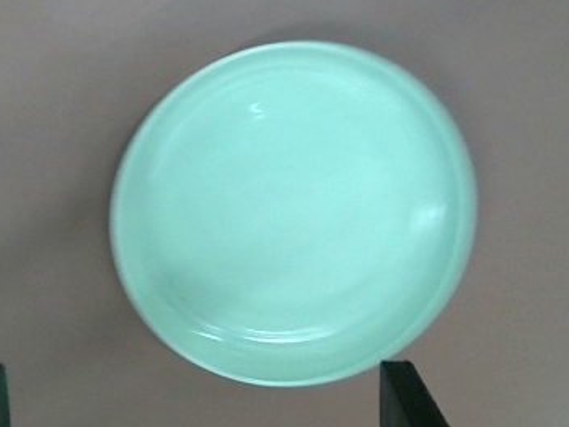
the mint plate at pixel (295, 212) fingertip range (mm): 210
